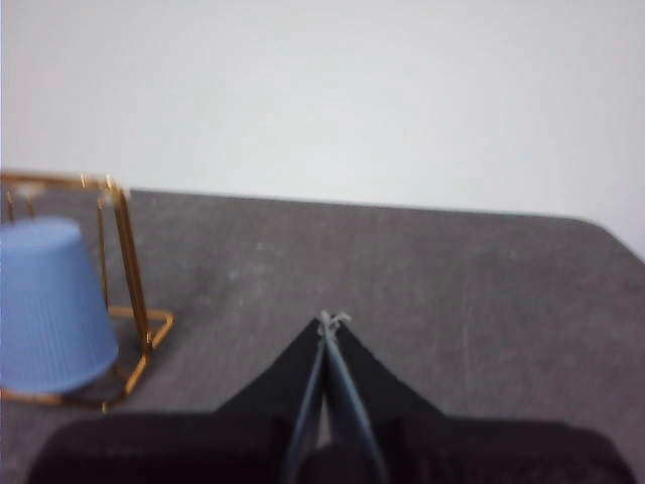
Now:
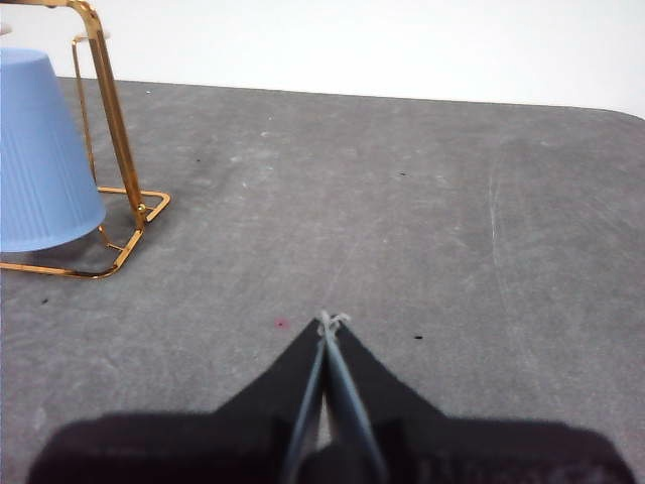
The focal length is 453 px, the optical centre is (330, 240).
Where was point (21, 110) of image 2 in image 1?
[58, 278]
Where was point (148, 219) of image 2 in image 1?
[153, 345]
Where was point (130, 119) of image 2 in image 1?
[137, 232]
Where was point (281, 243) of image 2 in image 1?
hidden
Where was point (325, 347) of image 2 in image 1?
on the gripper
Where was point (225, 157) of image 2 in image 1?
[224, 273]
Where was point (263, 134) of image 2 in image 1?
[259, 247]
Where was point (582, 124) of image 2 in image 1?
[548, 234]
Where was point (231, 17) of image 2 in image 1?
[232, 137]
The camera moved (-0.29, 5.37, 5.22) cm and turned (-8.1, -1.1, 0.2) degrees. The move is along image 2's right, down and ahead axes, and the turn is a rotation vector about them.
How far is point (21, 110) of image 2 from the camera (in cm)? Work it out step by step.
In image 1: (58, 278)
Lens distortion: small
Corrected for the turn = (58, 278) rotated by (8.1, 1.1, -0.2) degrees = (70, 215)
Disparity in y = 215 − 110 = 105 px
Pixels from centre = 215 − 240 = -25 px
Depth = (focal length × move down − pixels from centre × move ahead) ÷ disparity = (453 × 5.37 − (-25) × 5.22) ÷ 105 = (2432.61 − (-130.5)) ÷ 105 = 2563.11 ÷ 105 = 24.4 cm
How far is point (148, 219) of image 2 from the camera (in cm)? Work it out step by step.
In image 1: (153, 345)
Lens distortion: small
Corrected for the turn = (153, 345) rotated by (8.1, 1.1, -0.2) degrees = (167, 279)
Disparity in y = 279 − 219 = 60 px
Pixels from centre = 279 − 240 = 39 px
Depth = (focal length × move down − pixels from centre × move ahead) ÷ disparity = (453 × 5.37 − 39 × 5.22) ÷ 60 = (2432.61 − 203.58) ÷ 60 = 2229.03 ÷ 60 = 37.2 cm
